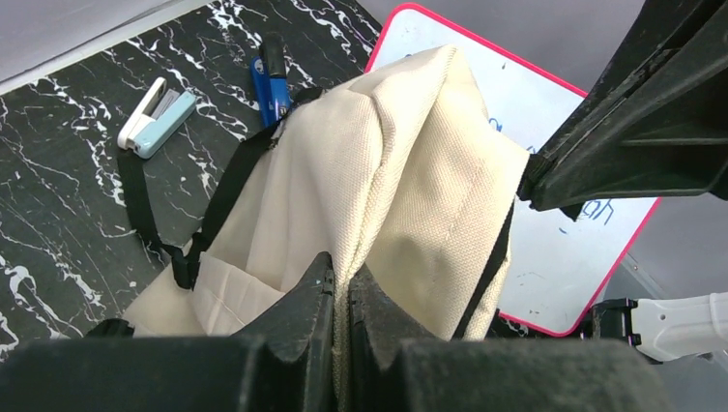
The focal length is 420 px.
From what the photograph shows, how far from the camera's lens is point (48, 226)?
41.6cm

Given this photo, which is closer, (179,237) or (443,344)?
(443,344)

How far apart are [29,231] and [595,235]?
2.167 ft

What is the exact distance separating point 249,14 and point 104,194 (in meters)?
0.36

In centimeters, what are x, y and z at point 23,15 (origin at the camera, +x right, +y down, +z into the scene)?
(-36.6, -20.4, 43.3)

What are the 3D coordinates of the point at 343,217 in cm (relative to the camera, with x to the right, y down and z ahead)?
(-0.7, 0.4, 13.3)

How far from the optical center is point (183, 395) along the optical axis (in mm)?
30

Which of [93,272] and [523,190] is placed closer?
[523,190]

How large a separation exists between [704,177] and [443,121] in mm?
108

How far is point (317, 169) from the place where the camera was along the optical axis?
155 millimetres

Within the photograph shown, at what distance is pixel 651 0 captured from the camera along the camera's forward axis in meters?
0.16

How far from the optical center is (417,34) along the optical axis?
18.10 inches

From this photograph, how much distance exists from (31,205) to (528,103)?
21.91 inches

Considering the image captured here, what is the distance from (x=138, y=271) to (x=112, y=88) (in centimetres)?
23.6

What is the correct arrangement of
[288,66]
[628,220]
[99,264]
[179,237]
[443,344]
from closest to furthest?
[443,344]
[99,264]
[179,237]
[628,220]
[288,66]

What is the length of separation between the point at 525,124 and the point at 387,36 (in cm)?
19.4

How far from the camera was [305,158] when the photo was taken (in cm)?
16.7

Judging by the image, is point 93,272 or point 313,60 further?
point 313,60

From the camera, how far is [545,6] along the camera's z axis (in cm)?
63.8

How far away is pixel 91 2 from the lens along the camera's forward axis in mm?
492

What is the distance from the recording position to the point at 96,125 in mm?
478

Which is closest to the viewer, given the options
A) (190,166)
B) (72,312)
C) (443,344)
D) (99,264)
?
(443,344)

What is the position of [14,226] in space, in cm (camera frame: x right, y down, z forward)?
(-35.2, 2.1, 40.3)
